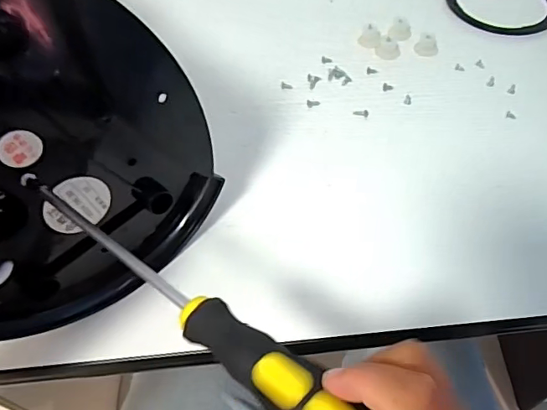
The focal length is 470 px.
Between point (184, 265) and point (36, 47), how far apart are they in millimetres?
164

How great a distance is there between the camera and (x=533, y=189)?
37.0 cm

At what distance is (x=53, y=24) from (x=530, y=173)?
35.0 cm

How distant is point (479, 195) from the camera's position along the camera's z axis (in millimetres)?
369

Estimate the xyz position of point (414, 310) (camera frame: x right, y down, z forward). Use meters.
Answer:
(0.101, 0.075, 0.314)

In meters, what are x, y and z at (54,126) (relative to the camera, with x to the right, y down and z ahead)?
(-0.106, -0.037, 0.270)

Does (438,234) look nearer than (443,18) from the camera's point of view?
Yes

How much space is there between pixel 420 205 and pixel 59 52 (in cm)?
25.4

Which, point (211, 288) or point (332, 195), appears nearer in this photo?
point (211, 288)

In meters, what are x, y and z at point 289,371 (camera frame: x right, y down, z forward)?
(0.007, 0.066, 0.180)

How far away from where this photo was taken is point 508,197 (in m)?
0.366

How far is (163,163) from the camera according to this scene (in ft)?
1.092

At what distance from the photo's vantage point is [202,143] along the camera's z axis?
326 mm

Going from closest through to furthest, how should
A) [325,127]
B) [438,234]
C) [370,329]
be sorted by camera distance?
[370,329], [438,234], [325,127]

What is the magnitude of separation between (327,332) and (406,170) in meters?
0.165

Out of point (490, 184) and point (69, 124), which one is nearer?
point (69, 124)

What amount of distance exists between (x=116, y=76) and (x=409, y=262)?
220mm

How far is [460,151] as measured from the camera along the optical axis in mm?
407

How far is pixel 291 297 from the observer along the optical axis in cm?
33.7

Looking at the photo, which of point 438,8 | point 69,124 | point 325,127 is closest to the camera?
point 69,124

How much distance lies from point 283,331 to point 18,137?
0.588 feet

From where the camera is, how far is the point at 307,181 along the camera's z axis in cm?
40.4

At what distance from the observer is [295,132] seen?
43.8 centimetres
